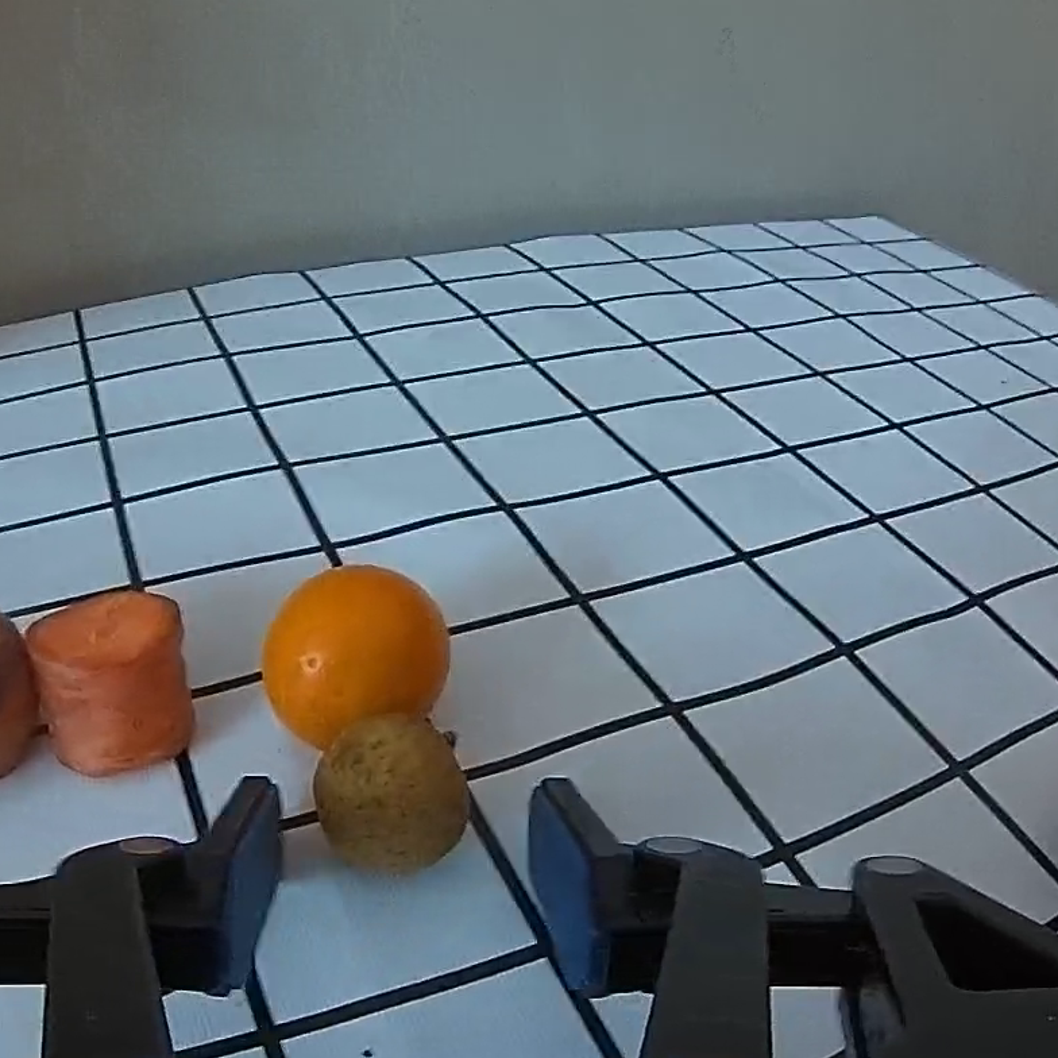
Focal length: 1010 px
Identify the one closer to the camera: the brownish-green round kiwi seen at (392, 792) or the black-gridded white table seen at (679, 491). the brownish-green round kiwi
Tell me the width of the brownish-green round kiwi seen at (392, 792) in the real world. 2.4cm
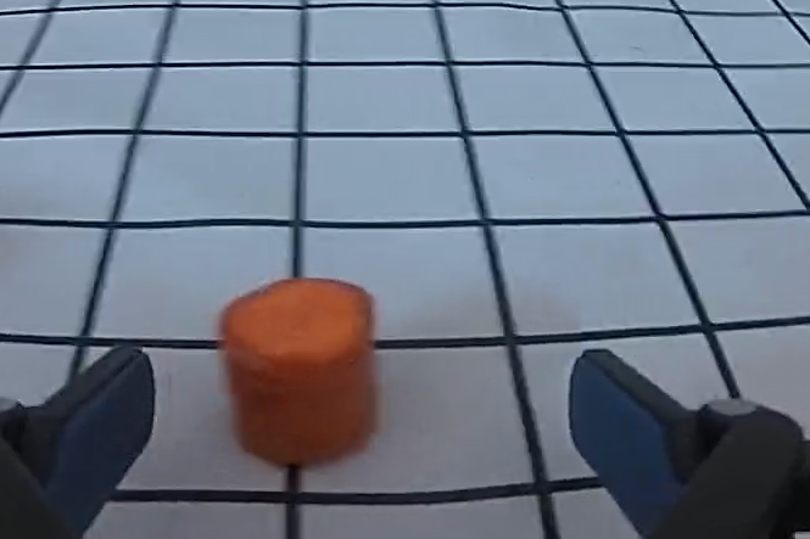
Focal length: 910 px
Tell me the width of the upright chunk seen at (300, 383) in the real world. 2.8cm
